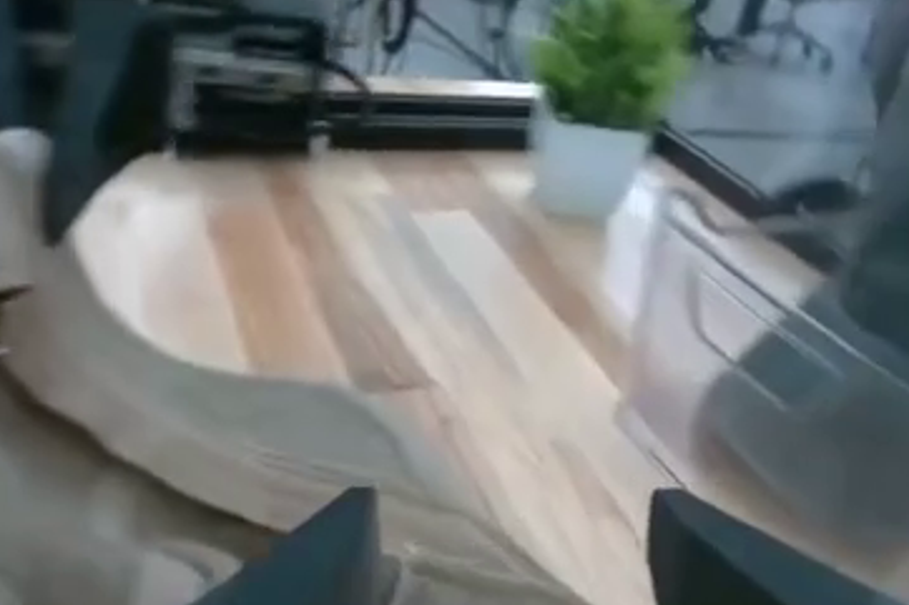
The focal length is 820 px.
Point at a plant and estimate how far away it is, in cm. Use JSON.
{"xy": [611, 48], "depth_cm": 49.5}
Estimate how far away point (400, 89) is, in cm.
72.5
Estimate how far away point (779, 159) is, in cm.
333.3
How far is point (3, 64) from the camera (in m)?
0.238
